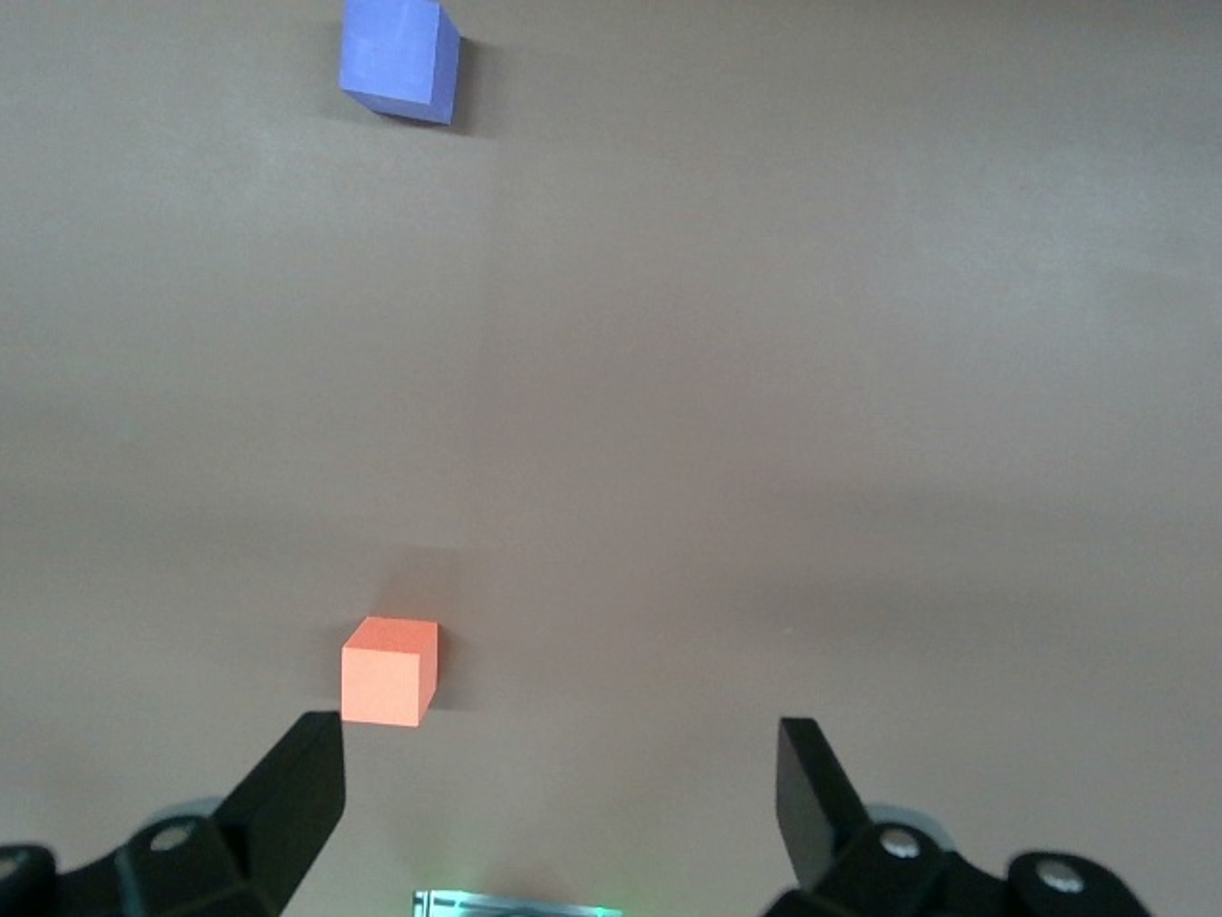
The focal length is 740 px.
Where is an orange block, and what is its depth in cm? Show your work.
Location: (392, 673)
Edges: (386, 724), (391, 617)
Size in the image = sqrt((391 - 386)^2 + (724 - 617)^2) = 107 px
Real size: about 8.5 cm
Depth = focal length * real size / size in the image = 740 * 8.5 / 107 = 58.8 cm
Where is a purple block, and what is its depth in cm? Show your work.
Location: (398, 58)
Edges: (341, 55), (459, 64)
Size in the image = sqrt((459 - 341)^2 + (64 - 55)^2) = 118 px
Real size: about 7.8 cm
Depth = focal length * real size / size in the image = 740 * 7.8 / 118 = 48.9 cm
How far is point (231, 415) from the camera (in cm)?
57.8
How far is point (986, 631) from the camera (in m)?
0.62
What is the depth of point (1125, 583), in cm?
60.7
